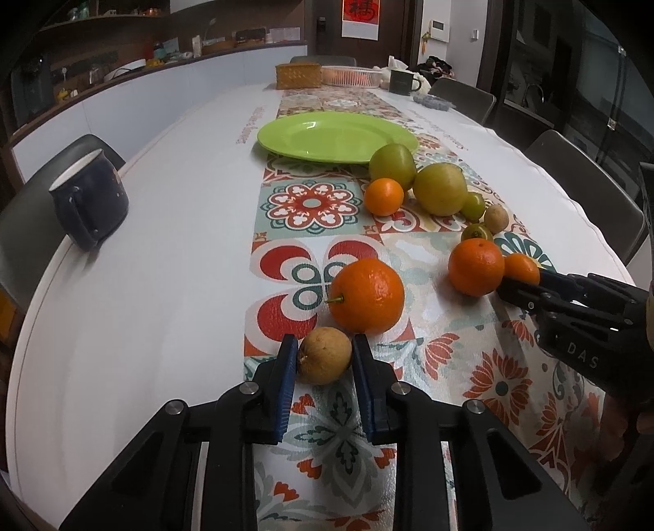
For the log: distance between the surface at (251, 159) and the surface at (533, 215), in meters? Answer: roughly 0.384 m
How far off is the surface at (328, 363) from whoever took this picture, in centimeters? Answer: roughly 10.6 cm
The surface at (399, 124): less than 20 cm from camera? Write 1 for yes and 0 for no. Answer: 0
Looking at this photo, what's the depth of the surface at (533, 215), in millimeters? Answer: roughly 244 mm
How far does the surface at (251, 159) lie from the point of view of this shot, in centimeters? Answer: roughly 28.9 cm
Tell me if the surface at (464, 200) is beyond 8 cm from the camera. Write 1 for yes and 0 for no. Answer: 1
